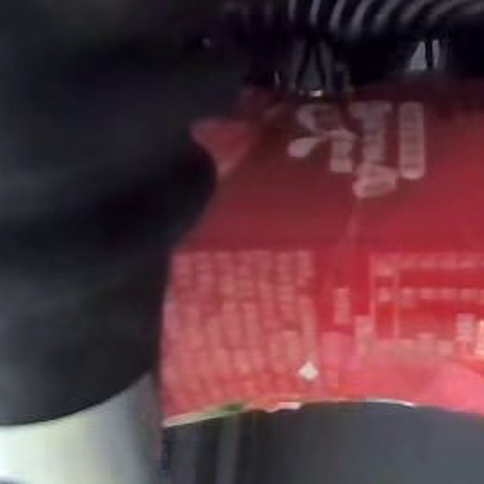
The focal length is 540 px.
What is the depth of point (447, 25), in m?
0.077
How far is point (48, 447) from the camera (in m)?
0.070
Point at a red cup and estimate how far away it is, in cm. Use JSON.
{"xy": [420, 239], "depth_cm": 7.9}
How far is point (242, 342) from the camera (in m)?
0.086
